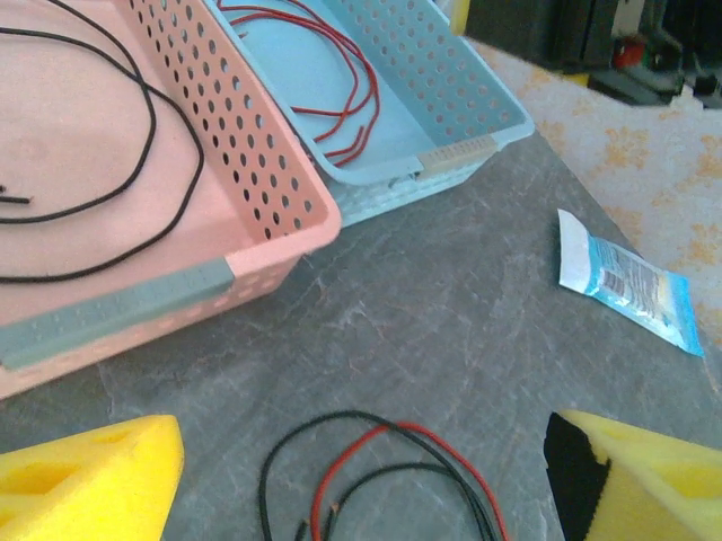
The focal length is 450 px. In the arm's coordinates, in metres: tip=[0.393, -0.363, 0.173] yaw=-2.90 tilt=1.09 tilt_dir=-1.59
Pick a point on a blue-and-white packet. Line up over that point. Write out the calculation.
Blue-and-white packet: at (626, 282)
Going straight down, the gripper lands at: (224, 504)
Offset right in the picture: about 0.332 m
Offset up in the picture: about 0.194 m
Picture right, in the arm's axes = (cos(yaw), sin(yaw)) = (cos(-2.90), sin(-2.90)) = (-0.971, -0.239)
Picture up, in the arm's axes = (-sin(yaw), cos(yaw)) = (0.239, -0.971)
Move = offset right * picture right + offset up * picture up = 0.332 * (-0.971, -0.239) + 0.194 * (0.239, -0.971) = (-0.276, -0.268) m
New position = tip + move = (0.393, -0.363) + (-0.276, -0.268) = (0.117, -0.631) m
Length of the move = sqrt((-0.276)^2 + (-0.268)^2) = 0.385 m
Already lined up (within 0.02 m)? 0.385 >= 0.02, so no
